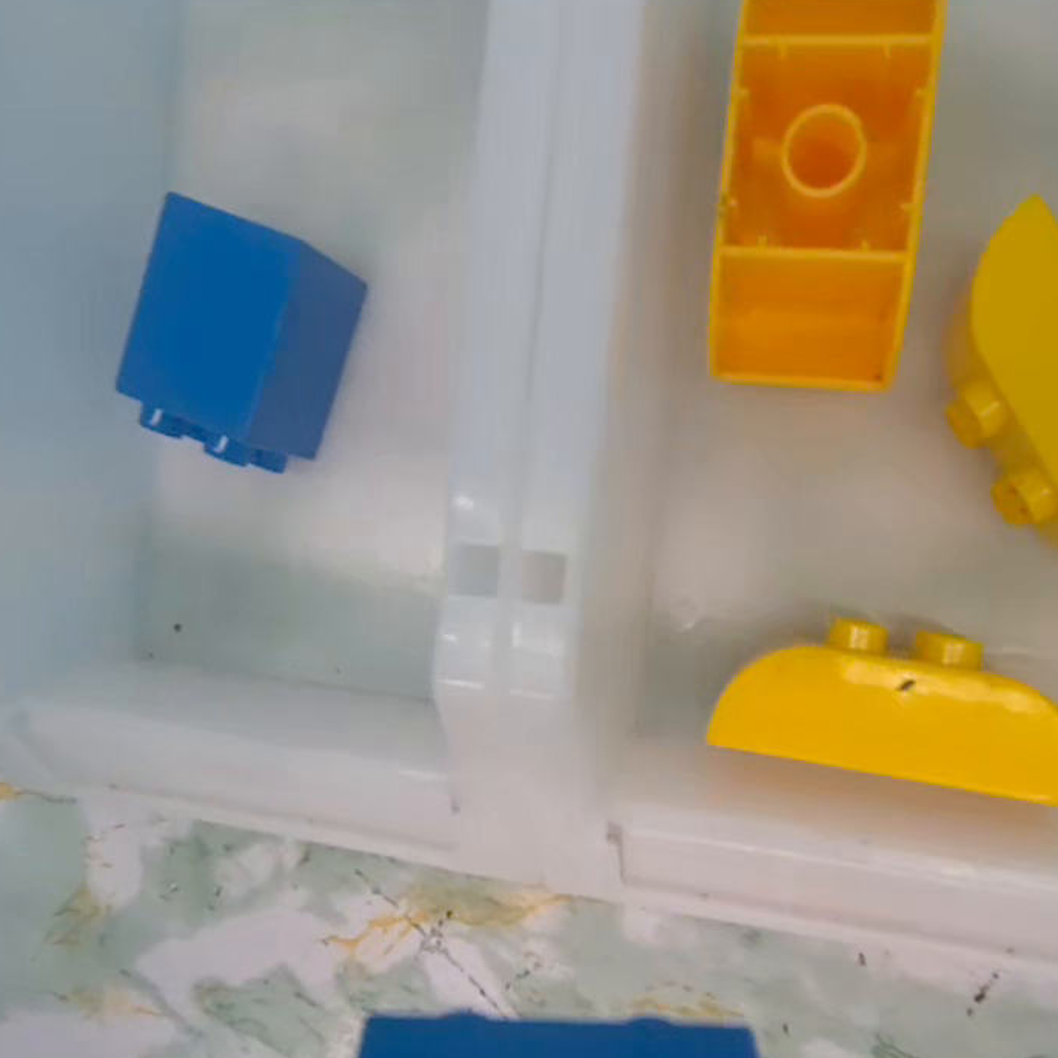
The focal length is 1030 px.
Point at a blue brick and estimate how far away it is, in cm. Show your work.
Pixel: (248, 302)
Endpoints: (137, 308), (342, 371)
Apparent span = √((342 − 137)² + (371 − 308)²) = 214 px
Actual span ≈ 4.2 cm
Distance = focal length × actual span ÷ apparent span = 1030 × 4.2 ÷ 214 = 20.2 cm
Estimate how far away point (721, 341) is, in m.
0.178
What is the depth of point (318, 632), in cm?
23.8
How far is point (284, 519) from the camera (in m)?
0.238
